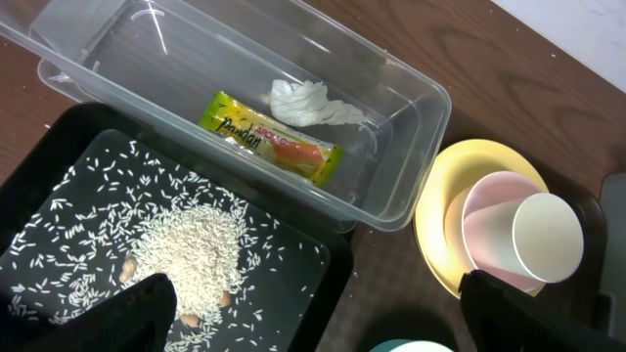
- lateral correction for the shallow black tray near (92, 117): left by 194mm
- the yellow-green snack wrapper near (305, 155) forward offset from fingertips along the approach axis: 217mm
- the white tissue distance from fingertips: 231mm
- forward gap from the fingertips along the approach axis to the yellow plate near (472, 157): 269mm
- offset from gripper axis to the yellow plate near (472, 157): right by 182mm / down by 70mm
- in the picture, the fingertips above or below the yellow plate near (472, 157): below
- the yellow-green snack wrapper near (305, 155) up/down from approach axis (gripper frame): down by 46mm
